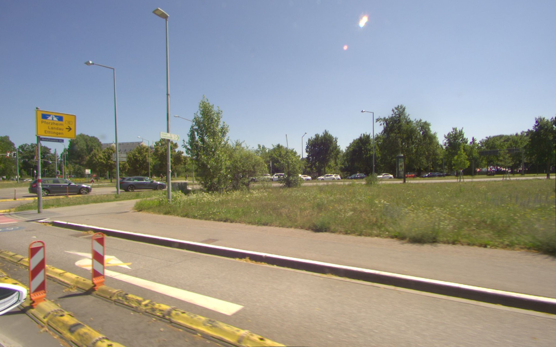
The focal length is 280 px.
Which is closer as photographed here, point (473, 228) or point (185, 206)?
point (473, 228)

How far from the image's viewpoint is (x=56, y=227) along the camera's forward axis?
9186 millimetres

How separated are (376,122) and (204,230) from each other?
126 ft

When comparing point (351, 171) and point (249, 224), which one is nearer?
point (249, 224)

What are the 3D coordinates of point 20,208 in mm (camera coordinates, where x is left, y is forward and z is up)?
(12318, 13597, -1387)

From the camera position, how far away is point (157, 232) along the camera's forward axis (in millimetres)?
7372

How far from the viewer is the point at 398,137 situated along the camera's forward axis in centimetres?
3759

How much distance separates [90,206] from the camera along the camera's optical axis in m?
14.6

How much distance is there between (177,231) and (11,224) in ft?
22.1

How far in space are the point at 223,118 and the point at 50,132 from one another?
367 inches

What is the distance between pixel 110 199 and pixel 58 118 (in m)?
6.70

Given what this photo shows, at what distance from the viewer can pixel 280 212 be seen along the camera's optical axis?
9.04 meters

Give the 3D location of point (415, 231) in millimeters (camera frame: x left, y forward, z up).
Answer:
(-2819, 5852, -1052)

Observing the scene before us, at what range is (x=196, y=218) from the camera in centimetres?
936

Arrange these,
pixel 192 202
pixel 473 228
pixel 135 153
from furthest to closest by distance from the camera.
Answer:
pixel 135 153
pixel 192 202
pixel 473 228

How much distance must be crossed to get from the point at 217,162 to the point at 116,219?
9246 mm

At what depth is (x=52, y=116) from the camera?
42.0 feet

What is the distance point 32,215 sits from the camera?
38.2 feet

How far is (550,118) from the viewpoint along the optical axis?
157ft

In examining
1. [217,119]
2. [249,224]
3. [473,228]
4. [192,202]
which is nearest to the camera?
[473,228]

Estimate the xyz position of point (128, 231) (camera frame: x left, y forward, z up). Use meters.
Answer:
(4.01, 7.62, -1.36)

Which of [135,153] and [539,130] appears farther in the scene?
[135,153]

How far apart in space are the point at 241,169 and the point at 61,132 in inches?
382
